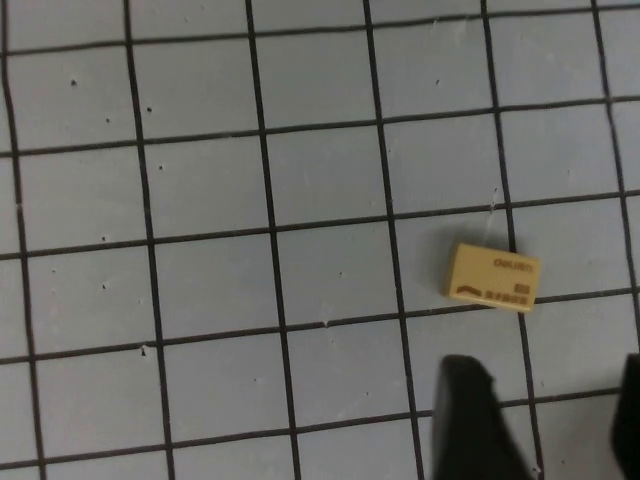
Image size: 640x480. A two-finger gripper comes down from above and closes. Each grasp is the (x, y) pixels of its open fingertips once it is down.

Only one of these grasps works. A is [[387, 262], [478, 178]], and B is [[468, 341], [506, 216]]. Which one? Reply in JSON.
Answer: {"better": "B", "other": "misses"}

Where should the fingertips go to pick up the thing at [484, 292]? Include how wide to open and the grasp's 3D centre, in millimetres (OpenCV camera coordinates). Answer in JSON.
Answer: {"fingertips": [[476, 333], [496, 224]], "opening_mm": 44, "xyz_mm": [67, 12, 240]}

